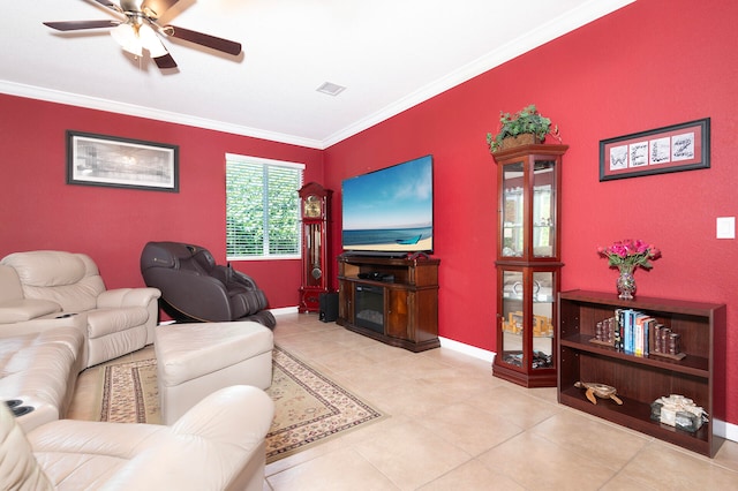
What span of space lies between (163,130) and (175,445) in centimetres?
464

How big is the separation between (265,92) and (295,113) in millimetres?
646

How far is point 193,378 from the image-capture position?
207 centimetres

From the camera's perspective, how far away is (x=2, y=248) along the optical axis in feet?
11.8

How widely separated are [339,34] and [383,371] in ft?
9.19

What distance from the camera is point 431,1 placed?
7.94ft

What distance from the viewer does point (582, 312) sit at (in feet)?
8.31

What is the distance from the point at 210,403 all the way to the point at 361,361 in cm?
238

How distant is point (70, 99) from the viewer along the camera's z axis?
387 cm

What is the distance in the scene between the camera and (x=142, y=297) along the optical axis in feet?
11.4

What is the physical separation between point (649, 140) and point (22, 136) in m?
5.65

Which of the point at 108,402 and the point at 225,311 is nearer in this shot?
the point at 108,402

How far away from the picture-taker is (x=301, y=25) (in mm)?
2676

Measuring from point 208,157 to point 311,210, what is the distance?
1.56 meters

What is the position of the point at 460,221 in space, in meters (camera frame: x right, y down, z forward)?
(0.92, -0.24, 3.47)

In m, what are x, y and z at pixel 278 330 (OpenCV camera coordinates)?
(-1.13, 1.06, 4.33)

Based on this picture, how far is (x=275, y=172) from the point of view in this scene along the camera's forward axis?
531cm

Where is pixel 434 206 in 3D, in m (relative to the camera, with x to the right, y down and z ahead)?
(0.70, -0.42, 3.74)

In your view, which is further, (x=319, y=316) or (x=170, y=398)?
(x=319, y=316)

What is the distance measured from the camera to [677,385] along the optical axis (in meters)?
2.09

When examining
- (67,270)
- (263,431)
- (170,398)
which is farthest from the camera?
(67,270)

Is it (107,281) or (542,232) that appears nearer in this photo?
(542,232)

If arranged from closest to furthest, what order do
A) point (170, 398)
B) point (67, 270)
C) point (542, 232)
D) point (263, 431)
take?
point (263, 431) < point (170, 398) < point (542, 232) < point (67, 270)
